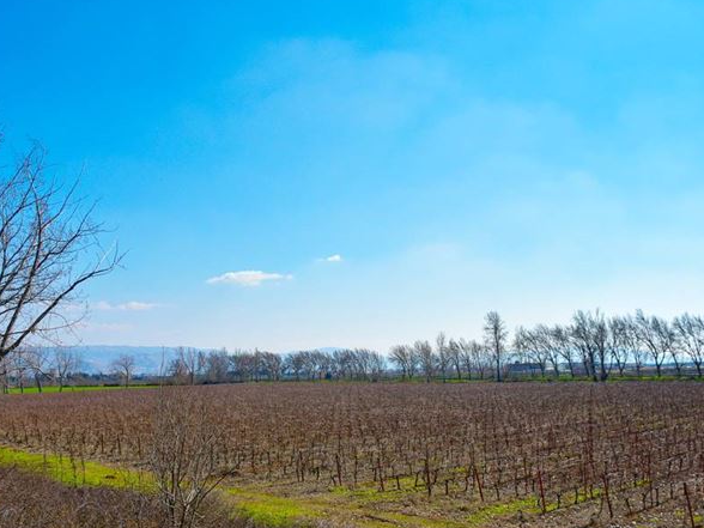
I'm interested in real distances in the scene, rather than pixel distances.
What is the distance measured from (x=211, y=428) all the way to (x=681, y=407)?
32077mm

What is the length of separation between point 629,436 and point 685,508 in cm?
1051

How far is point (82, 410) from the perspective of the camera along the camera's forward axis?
42.0 metres

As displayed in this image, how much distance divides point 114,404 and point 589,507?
43516mm

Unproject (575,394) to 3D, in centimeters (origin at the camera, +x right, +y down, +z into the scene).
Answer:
(1972, 1162, 4386)

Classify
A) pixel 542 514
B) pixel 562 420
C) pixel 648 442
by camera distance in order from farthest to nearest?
pixel 562 420 > pixel 648 442 > pixel 542 514

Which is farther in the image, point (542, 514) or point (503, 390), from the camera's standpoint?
point (503, 390)

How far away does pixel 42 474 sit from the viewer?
49.8ft

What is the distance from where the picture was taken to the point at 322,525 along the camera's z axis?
446 inches

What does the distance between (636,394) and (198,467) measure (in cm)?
4304

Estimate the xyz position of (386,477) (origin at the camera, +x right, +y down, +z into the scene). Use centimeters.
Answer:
(112, 692, 1616)

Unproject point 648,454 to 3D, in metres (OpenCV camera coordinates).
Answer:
(9.41, 6.08, 15.63)

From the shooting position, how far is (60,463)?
1892 centimetres

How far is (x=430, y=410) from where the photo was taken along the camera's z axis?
3390cm

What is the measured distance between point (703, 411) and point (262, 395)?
41.1 meters

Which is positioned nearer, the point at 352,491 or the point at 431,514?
the point at 431,514

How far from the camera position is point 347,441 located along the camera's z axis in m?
22.9

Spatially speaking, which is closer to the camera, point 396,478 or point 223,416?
point 396,478

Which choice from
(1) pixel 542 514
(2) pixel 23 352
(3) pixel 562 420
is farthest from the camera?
(3) pixel 562 420

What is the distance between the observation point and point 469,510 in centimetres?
1262

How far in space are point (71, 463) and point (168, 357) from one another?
12085 millimetres

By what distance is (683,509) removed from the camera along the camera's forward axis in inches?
451

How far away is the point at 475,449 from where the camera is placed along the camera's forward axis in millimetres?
20023
